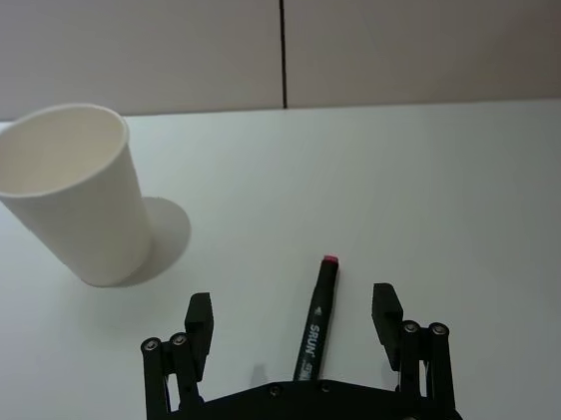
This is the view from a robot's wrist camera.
Before the grasp: does the white paper cup at (x=72, y=194) fit within a 3 in grip aperture?
nope

How much distance separates the camera from the white paper cup at (x=72, y=194)?
Depth: 9.0 in.

